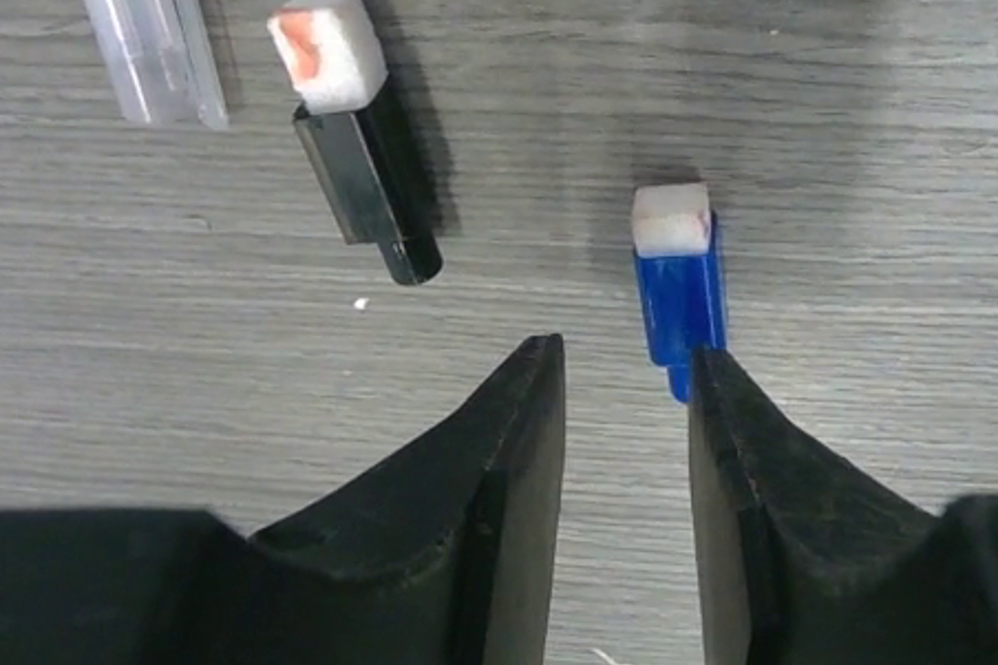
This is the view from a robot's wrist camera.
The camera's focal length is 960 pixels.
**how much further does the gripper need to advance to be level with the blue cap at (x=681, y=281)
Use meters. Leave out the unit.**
0.009

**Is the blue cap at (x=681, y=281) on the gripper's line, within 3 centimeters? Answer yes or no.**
yes

